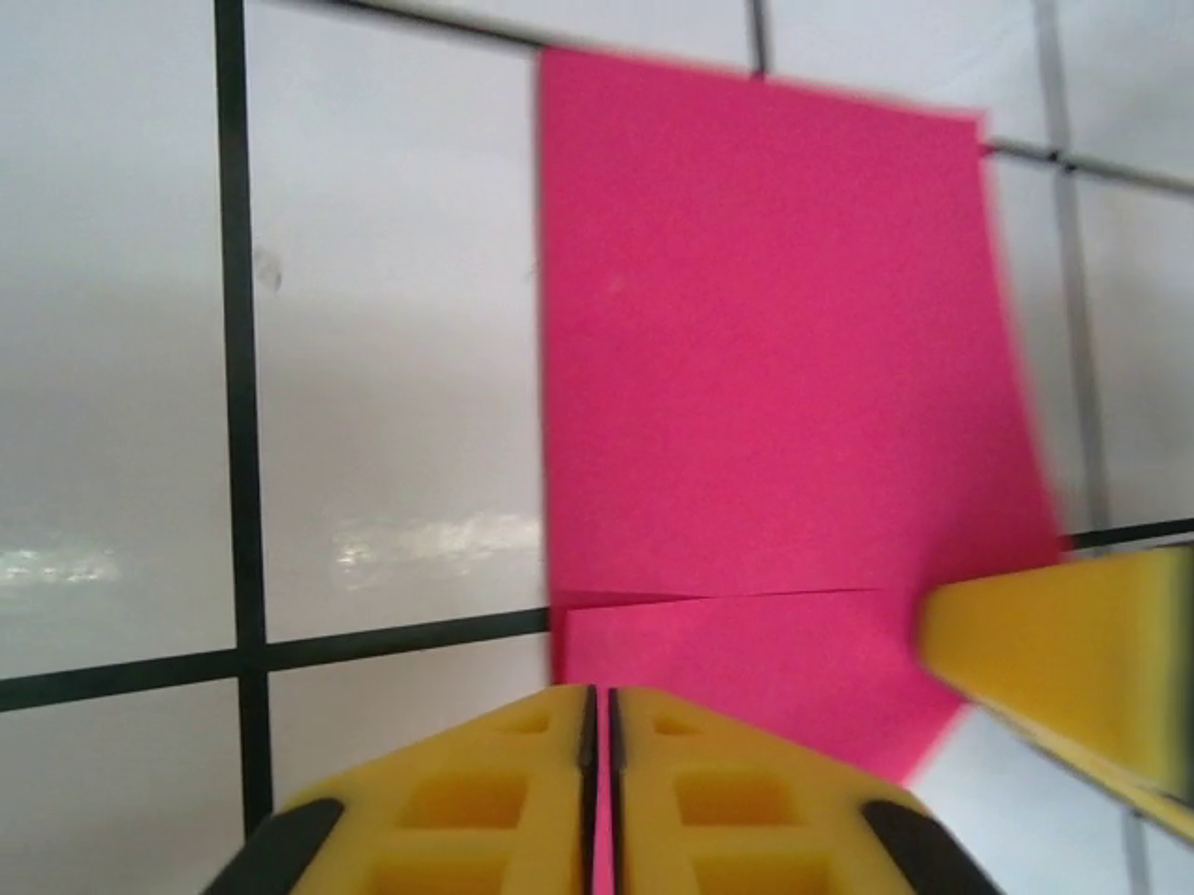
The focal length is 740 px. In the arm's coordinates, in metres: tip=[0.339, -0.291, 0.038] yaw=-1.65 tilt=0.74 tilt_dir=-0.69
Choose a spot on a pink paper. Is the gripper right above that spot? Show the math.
Pink paper: pixel (806, 666)
Spot straight below the gripper: (521, 682)
Offset right in the image ≈ 0.057 m
Offset up in the image ≈ -0.001 m
Image right, in the arm's axes = (cos(yaw), sin(yaw)) = (cos(-1.65), sin(-1.65)) = (-0.079, -0.997)
Image up, in the arm's axes = (-sin(yaw), cos(yaw)) = (0.997, -0.079)
Move = offset right × image right + offset up × image up = 0.057 × (-0.079, -0.997) + (-0.001) × (0.997, -0.079) = (-0.005, -0.057) m
New position = tip + move = (0.339, -0.291) + (-0.005, -0.057) = (0.334, -0.348) m
Length of the move = √((-0.005)² + (-0.057)²) = 0.057 m
Lined up (within 0.02 m)? 0.057 ≥ 0.02, so no
